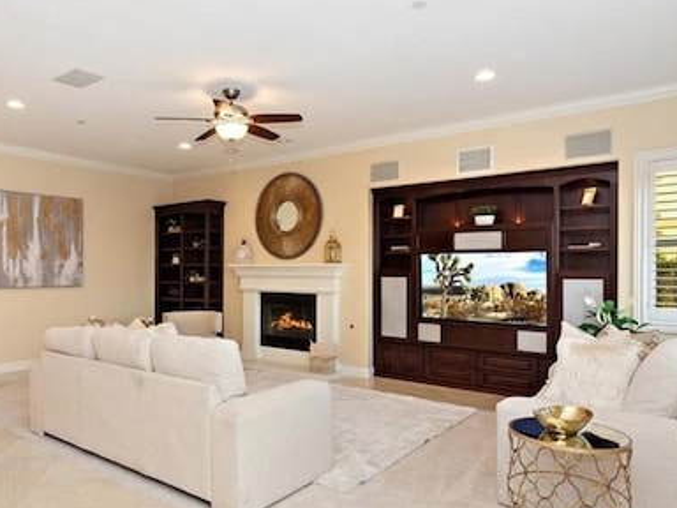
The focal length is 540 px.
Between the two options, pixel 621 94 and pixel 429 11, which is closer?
pixel 429 11

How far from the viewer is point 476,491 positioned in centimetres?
330

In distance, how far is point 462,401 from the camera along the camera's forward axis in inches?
220

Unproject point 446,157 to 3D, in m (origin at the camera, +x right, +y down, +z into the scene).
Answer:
(1.16, -1.05, 6.26)

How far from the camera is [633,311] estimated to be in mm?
5212

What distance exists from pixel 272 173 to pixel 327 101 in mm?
2564

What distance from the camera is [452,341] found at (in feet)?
20.5

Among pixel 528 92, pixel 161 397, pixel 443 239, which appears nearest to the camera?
pixel 161 397

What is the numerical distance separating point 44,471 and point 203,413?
133cm

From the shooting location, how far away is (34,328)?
6.65 metres

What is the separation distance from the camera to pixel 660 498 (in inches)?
106

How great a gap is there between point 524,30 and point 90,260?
6.16 metres

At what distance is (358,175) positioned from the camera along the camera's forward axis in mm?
6837

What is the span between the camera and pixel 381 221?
6834mm

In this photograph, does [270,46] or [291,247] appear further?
[291,247]

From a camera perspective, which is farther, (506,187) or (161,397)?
(506,187)

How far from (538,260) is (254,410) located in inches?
155

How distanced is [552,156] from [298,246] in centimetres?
319

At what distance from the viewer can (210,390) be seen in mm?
2884

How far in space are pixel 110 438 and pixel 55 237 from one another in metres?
4.51

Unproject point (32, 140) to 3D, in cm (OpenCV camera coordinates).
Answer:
(-370, -138, 620)

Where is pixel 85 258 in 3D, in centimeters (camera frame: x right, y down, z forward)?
(-362, 6, 733)

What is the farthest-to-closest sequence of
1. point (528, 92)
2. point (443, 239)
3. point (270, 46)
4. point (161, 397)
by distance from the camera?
point (443, 239) > point (528, 92) > point (270, 46) > point (161, 397)
